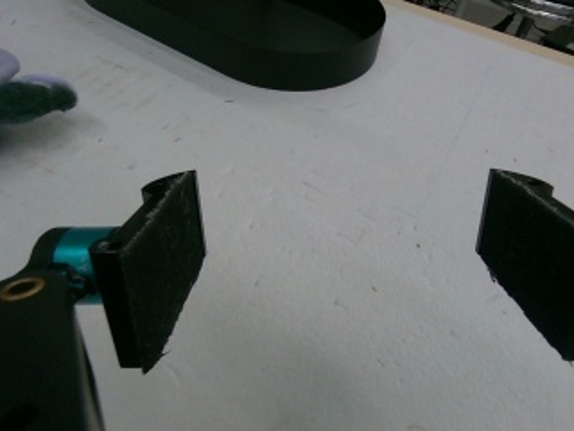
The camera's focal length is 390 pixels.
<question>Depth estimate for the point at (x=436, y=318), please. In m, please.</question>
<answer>0.174</answer>
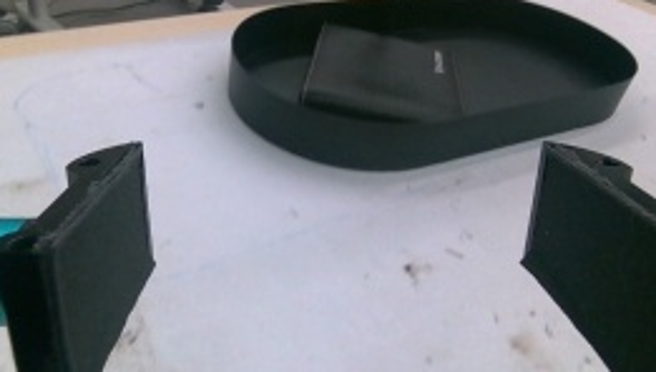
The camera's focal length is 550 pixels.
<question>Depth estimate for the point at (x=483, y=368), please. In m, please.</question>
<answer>0.206</answer>
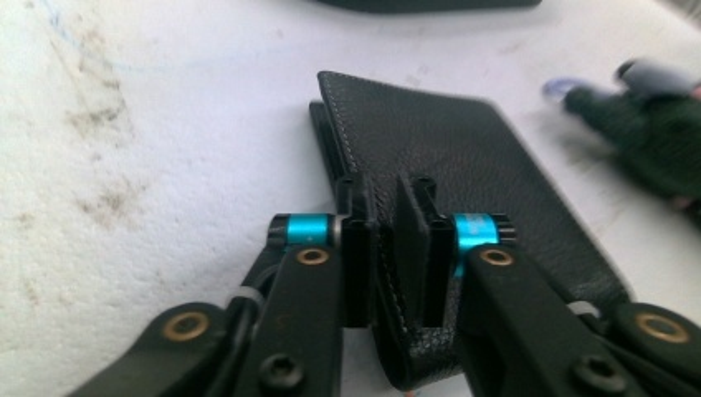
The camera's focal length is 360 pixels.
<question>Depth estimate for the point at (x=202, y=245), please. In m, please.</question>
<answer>0.114</answer>
